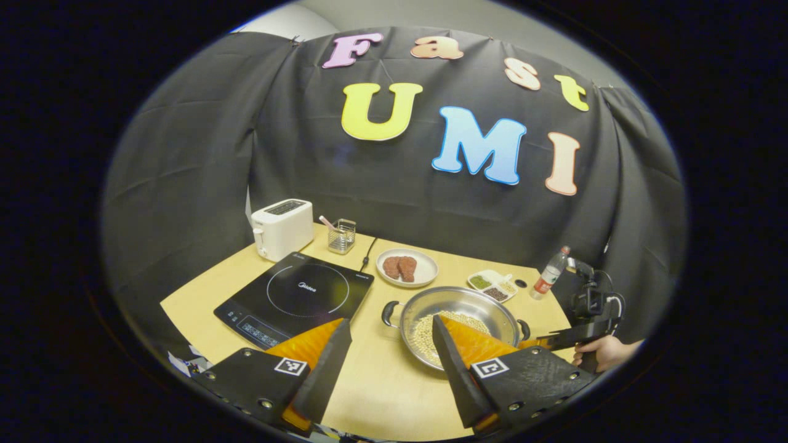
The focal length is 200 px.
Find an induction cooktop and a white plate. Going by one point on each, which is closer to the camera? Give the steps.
Induction cooktop: pixel (308, 293), depth: about 42.5 cm
White plate: pixel (425, 274), depth: about 64.0 cm
Depths: 42.5 < 64.0
Closer: induction cooktop
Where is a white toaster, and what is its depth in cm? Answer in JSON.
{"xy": [283, 228], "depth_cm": 55.6}
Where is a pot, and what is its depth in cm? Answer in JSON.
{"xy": [452, 299], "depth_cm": 47.6}
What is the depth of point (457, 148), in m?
0.690
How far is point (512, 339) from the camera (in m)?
0.317
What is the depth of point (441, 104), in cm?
62.8
